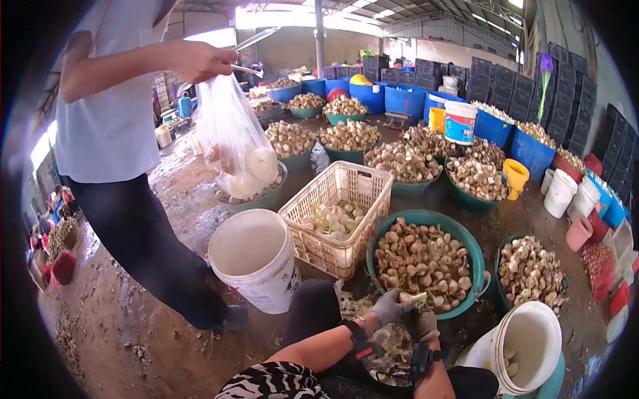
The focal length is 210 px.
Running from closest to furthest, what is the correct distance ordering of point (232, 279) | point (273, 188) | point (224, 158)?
point (224, 158) → point (232, 279) → point (273, 188)

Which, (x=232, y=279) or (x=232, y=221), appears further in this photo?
(x=232, y=221)

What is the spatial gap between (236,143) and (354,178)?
2.741 feet

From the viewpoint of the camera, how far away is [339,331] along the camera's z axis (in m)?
0.350

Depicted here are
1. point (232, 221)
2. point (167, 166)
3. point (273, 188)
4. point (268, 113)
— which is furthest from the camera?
point (167, 166)

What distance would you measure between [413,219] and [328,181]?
49.7cm

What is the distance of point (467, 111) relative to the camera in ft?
4.110

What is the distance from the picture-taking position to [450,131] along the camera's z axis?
145.1 centimetres

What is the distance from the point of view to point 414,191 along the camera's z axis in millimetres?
1191

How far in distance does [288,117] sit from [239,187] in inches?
103.31

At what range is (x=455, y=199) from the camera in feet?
3.911

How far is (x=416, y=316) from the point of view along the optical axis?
1.379 ft

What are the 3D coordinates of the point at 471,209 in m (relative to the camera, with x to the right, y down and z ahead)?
(0.914, 0.031, 1.147)

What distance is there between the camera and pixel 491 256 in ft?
2.940

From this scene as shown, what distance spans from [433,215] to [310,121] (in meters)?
2.199

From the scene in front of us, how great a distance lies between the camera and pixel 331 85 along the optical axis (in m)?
2.838

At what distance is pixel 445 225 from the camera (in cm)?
89.6

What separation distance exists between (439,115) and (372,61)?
1709 mm

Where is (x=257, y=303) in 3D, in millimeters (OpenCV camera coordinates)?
(-296, 383, 692)

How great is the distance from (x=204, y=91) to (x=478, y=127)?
101.10 inches

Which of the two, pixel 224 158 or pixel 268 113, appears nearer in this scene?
pixel 224 158

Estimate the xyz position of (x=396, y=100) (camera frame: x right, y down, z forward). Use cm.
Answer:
(76.0, -127.8, 219.3)

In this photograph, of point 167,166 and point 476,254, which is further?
point 167,166
